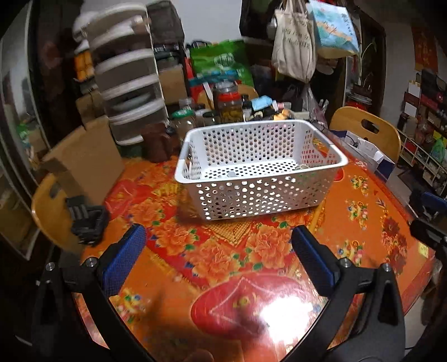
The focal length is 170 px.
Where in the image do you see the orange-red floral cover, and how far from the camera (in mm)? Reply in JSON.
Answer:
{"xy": [223, 264], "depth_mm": 265}

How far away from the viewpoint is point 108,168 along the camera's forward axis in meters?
0.450

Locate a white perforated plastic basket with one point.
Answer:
(259, 170)

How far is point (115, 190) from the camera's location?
455 millimetres

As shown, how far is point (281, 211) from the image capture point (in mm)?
318

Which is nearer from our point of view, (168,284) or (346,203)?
(168,284)

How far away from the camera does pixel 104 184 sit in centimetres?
42.5

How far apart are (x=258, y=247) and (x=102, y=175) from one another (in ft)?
1.471

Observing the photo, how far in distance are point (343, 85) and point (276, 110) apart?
174.8 cm

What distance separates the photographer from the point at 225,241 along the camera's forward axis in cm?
30.2

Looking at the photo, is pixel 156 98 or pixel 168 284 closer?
pixel 168 284

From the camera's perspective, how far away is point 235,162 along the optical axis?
0.464 m

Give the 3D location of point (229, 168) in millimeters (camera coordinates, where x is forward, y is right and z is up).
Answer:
(458, 27, 17)

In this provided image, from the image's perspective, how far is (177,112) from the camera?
1.607ft

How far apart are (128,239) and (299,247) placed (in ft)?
0.345

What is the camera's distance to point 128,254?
0.081 m

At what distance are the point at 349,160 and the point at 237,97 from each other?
0.457m

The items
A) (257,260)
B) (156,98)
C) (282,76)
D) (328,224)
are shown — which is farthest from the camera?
(282,76)

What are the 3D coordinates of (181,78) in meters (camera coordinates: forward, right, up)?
(0.871, -0.214, 0.559)
